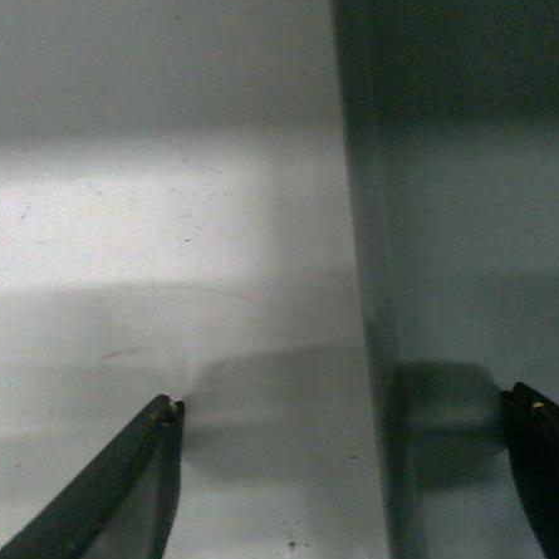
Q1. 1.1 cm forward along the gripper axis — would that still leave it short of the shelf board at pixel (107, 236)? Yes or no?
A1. Yes.

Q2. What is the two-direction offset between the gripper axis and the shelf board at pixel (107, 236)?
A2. Left: 4.9 cm; up: 2.6 cm.

